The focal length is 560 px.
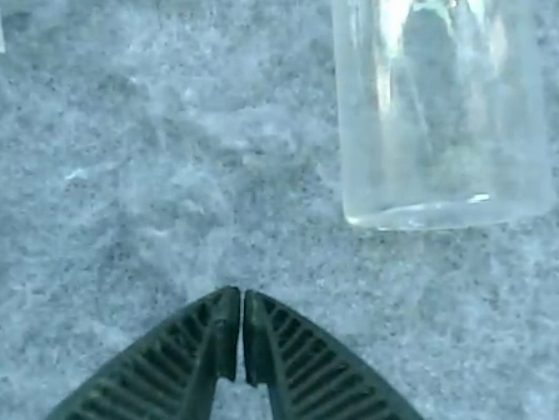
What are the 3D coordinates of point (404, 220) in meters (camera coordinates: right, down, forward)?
(0.031, 0.003, 0.138)

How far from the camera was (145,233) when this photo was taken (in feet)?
0.47

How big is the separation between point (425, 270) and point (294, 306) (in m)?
0.03

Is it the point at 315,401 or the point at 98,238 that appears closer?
the point at 315,401

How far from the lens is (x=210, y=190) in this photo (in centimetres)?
14.2

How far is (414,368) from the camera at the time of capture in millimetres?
134

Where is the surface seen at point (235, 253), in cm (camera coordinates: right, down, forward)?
(-1.1, 1.1, 14.0)

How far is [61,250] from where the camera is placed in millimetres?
143

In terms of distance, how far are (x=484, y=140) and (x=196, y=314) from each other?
0.268 feet

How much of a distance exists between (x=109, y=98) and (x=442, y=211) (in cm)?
9.0

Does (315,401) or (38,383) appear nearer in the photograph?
(315,401)

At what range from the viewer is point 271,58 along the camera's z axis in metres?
0.14

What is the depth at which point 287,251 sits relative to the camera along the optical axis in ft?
0.46

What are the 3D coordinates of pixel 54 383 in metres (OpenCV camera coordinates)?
(-0.055, 0.042, 0.139)

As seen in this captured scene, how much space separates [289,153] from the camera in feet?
0.47

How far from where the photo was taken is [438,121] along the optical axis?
14.1 cm

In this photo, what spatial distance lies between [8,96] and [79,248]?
0.148 feet

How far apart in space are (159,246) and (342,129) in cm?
5.5

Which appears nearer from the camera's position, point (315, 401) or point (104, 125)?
point (315, 401)

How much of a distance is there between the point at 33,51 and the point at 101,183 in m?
0.04

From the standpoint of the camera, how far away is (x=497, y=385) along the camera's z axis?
133 millimetres
